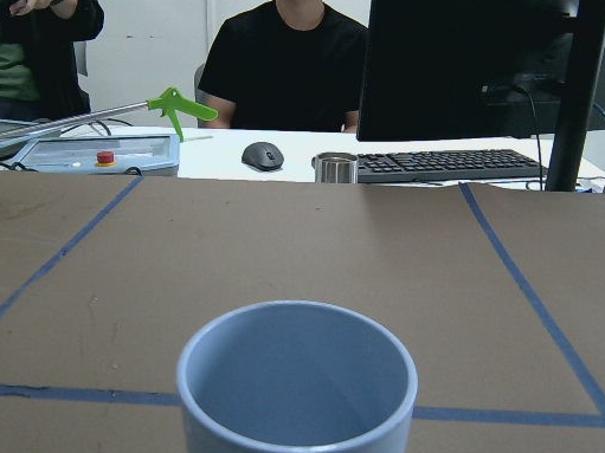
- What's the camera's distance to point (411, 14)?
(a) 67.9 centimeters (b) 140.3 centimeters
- a
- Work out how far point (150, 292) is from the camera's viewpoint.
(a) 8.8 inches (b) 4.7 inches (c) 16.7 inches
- c
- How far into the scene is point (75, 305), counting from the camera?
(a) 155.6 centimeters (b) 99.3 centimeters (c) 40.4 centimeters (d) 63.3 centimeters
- c
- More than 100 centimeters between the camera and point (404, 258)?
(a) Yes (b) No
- b
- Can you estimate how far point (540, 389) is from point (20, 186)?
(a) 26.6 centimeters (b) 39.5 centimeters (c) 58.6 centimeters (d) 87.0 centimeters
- c
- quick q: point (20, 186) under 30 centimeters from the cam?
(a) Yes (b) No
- b
